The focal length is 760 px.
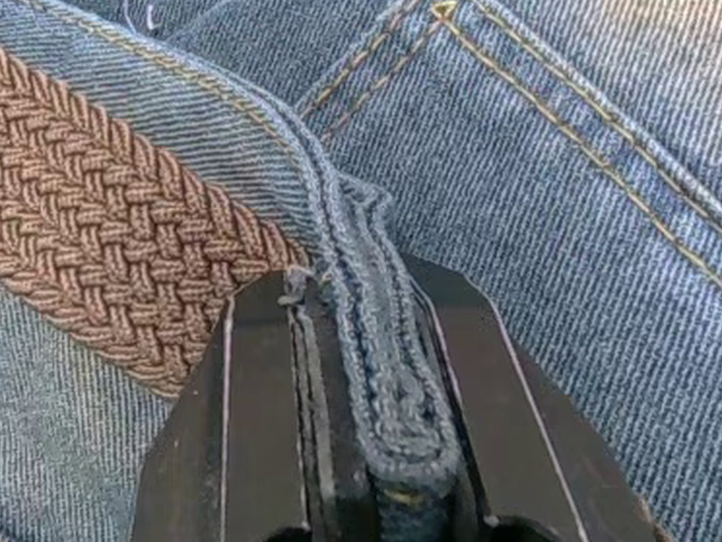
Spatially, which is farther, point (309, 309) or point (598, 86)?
point (598, 86)

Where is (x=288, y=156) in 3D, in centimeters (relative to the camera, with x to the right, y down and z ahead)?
(-0.9, -1.4, 9.6)

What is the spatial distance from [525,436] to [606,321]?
0.037 meters

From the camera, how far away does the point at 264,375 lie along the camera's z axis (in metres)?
0.066

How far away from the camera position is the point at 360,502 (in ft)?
0.199

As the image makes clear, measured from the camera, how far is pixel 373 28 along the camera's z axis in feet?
0.373

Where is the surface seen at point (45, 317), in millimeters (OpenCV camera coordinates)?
(-42, 6, 100)

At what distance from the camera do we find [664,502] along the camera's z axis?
0.292ft

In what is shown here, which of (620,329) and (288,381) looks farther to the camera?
(620,329)

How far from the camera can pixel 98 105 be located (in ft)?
0.347

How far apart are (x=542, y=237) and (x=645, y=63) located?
28mm

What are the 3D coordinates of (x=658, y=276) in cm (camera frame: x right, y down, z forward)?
(3.6, 0.1, 9.7)

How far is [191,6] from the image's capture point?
0.401ft

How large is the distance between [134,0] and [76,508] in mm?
80

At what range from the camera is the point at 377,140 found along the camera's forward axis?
0.111 metres

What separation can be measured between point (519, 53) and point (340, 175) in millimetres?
33

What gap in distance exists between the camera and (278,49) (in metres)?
0.115

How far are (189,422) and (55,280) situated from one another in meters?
0.045

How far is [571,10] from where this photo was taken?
10.9cm

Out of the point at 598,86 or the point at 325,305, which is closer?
the point at 325,305
